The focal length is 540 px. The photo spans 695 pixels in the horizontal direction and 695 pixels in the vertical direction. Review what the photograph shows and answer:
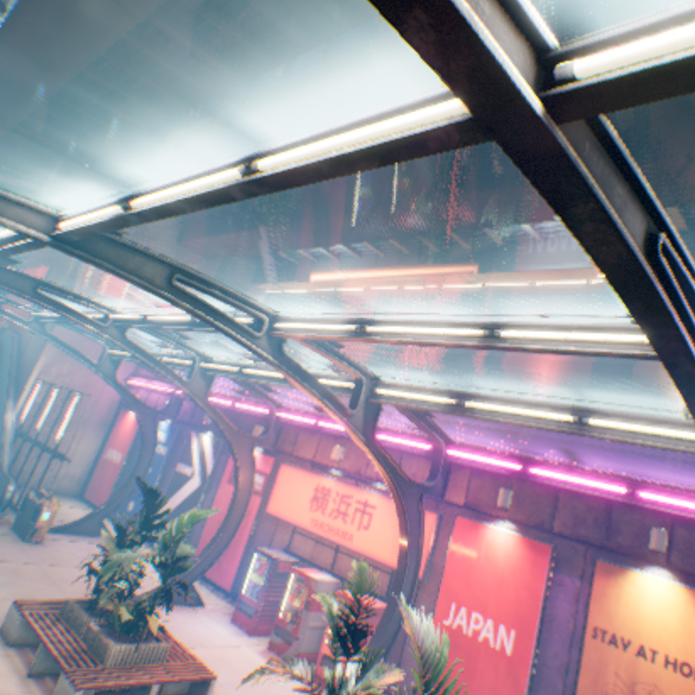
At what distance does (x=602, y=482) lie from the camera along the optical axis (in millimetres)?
10565

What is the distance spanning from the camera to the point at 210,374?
55.6 ft

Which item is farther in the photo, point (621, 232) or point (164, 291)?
point (164, 291)

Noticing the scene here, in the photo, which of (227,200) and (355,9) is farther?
(355,9)

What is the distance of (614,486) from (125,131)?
23184 millimetres

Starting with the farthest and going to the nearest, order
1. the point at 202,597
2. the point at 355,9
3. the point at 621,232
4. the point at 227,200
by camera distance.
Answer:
the point at 202,597, the point at 355,9, the point at 227,200, the point at 621,232

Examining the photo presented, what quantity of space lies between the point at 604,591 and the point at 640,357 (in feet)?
24.9

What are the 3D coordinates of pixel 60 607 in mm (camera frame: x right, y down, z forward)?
(-5937, 5408, 12780)

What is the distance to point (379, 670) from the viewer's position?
820 centimetres

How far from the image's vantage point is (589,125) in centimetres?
273

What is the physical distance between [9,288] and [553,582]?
1399 centimetres

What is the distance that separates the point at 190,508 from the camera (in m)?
22.0

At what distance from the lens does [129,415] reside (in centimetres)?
2867

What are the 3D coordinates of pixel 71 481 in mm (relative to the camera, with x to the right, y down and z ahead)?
(-13228, 6347, 29053)

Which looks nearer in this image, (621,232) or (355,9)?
(621,232)

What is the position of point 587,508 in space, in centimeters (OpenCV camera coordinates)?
(526, 346, 1152)

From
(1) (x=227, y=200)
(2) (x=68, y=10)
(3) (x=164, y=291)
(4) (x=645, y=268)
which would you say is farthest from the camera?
(2) (x=68, y=10)

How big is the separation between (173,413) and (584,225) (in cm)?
2299

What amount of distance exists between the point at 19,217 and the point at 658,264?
7492mm

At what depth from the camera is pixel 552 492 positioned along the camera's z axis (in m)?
12.2

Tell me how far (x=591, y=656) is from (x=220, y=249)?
25388 mm

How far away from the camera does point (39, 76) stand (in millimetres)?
18212

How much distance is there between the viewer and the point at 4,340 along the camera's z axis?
31.8m
